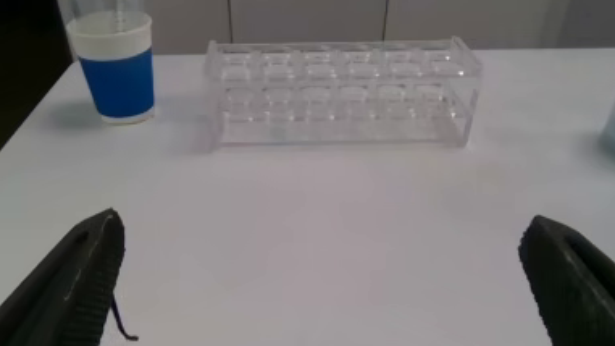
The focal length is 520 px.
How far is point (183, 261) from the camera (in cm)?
36.8
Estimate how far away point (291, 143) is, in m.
0.486
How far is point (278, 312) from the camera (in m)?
0.331
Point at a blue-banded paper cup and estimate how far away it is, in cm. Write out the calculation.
Pixel: (112, 46)
Edge pixels: (109, 11), (113, 123)
Span in the image = √((113 − 109)² + (123 − 11)²) = 112 px
Physical span ≈ 10.3 cm
Distance = focal length × physical span / span in the image = 520 × 10.3 / 112 = 47.8 cm
